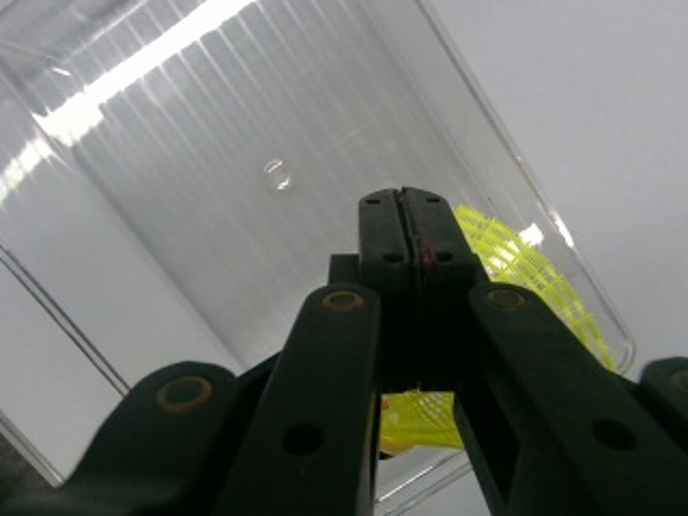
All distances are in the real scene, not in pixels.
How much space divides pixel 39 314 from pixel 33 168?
7.1cm

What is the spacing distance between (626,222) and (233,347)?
206 millimetres

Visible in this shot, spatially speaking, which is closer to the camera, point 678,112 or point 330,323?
point 330,323

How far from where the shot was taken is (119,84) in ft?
0.70

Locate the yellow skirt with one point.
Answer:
(521, 267)

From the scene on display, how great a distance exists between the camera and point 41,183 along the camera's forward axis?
0.730 feet

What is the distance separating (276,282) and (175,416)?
17.1cm

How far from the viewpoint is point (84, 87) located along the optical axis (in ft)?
0.70

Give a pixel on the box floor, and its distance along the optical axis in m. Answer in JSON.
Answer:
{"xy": [188, 162], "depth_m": 0.219}

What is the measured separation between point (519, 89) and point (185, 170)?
0.520 ft

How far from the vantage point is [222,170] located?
0.22 metres

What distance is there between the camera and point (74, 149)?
8.62 inches

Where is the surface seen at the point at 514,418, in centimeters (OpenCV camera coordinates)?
(2.3, 2.1, 6.1)

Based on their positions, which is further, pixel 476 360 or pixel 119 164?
pixel 119 164

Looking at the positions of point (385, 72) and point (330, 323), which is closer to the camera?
point (330, 323)

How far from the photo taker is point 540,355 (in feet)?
0.21

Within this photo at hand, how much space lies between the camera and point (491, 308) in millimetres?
75

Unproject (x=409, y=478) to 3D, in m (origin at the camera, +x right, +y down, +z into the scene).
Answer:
(0.036, 0.121, 0.252)

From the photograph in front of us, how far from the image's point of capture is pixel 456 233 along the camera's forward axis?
3.78 inches
